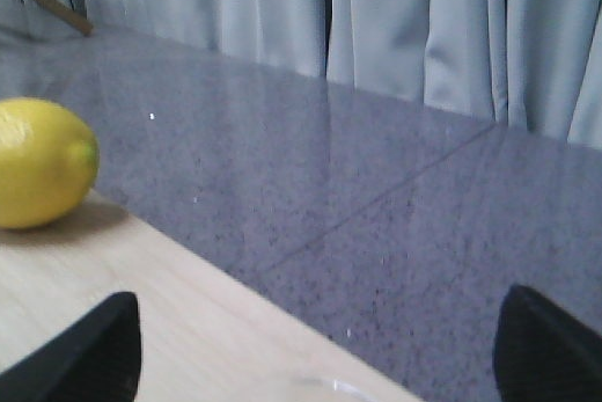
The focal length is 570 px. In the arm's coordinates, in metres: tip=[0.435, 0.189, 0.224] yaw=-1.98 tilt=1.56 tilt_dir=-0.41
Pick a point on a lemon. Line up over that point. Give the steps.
Lemon: pixel (26, 154)
Where the gripper would land: below the image
Offset right in the image: about -0.139 m
Offset up in the image: about 0.161 m
Image right, in the arm's axes = (cos(yaw), sin(yaw)) = (cos(-1.98), sin(-1.98)) = (-0.398, -0.917)
Image up, in the arm's axes = (-sin(yaw), cos(yaw)) = (0.917, -0.398)
Move = offset right * image right + offset up * image up = -0.139 * (-0.398, -0.917) + 0.161 * (0.917, -0.398) = (0.203, 0.063) m
Goal = tip + move = (0.435, 0.189) + (0.203, 0.063) = (0.638, 0.252) m
Length of the move = sqrt(0.203^2 + 0.063^2) = 0.213 m
Already lined up (within 0.02 m)? 0.213 >= 0.02, so no
